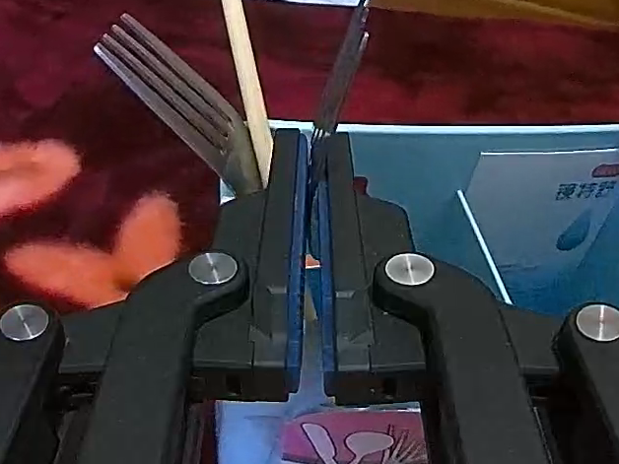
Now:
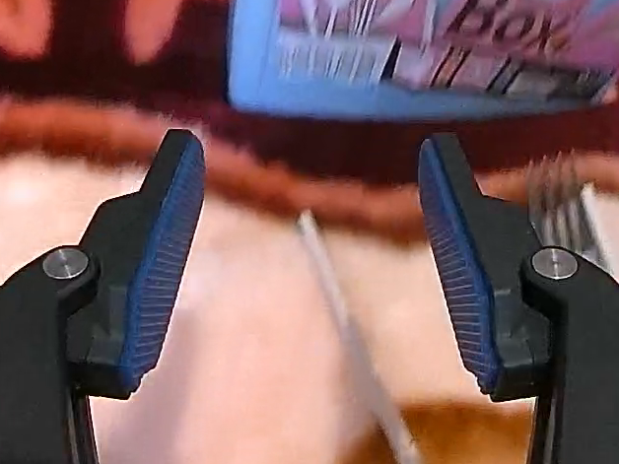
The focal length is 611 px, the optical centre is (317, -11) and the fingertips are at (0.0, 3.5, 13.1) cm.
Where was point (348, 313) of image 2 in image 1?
out of view
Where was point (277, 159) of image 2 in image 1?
out of view
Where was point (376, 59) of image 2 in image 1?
out of view
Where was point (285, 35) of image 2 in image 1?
[292, 463]
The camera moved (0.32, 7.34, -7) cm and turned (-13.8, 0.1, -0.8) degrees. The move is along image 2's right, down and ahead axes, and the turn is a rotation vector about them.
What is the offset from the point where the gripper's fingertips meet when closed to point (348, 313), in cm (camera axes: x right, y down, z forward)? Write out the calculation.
In image 1: out of view, so can't triangulate
Depth ≈ 17.7 cm
Right of the camera ≈ 1.0 cm
Down from the camera ≈ 10.4 cm
From the fingertips = (right, down, depth) − fingertips = (1.0, 10.4, 17.7) − (0.0, 3.5, 13.1) = (1.0, 6.9, 4.6) cm
Between the fingers? no
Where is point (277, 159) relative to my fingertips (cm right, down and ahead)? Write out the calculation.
In image 1: out of view, so can't triangulate
Depth ≈ 22.3 cm
Right of the camera ≈ -1.5 cm
Down from the camera ≈ 6.4 cm
From the fingertips = (right, down, depth) − fingertips = (-1.5, 6.4, 22.3) − (0.0, 3.5, 13.1) = (-1.5, 2.9, 9.2) cm
Between the fingers? no
